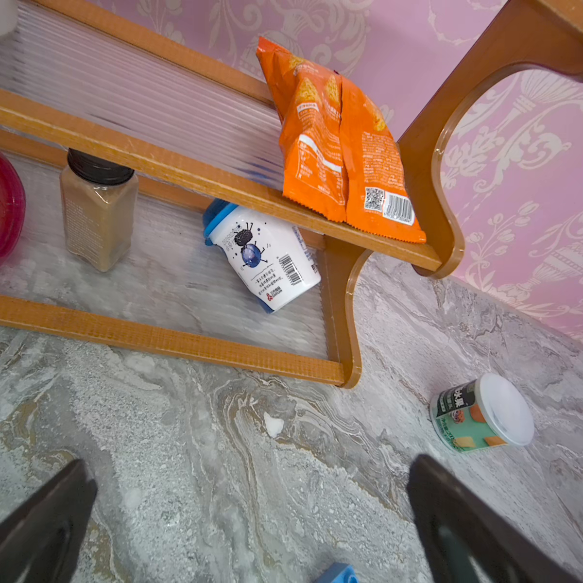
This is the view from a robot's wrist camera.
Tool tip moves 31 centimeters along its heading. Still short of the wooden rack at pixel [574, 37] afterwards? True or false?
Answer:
false
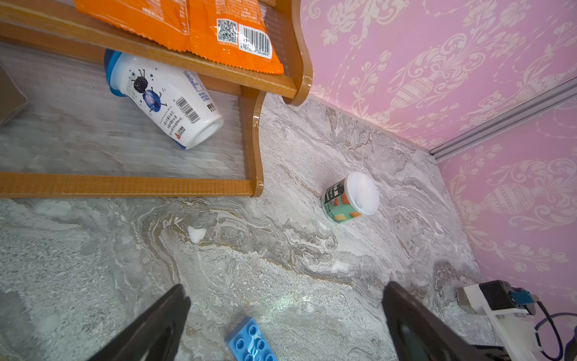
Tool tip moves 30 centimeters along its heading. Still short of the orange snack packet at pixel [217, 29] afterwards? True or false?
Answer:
false
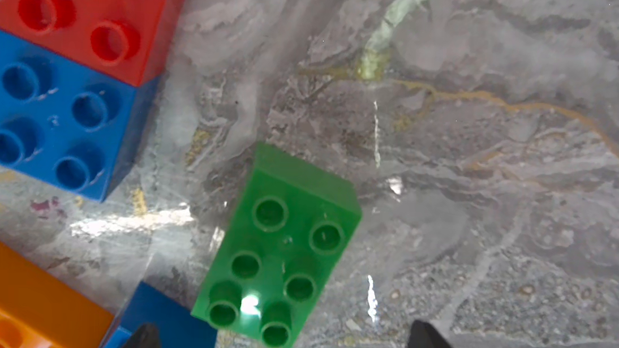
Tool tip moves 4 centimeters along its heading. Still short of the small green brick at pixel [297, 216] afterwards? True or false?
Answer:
false
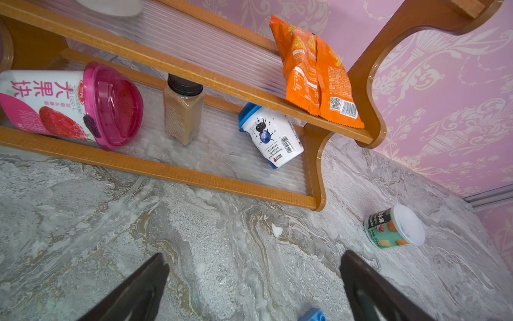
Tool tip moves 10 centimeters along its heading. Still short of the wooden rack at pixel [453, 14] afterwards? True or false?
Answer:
true
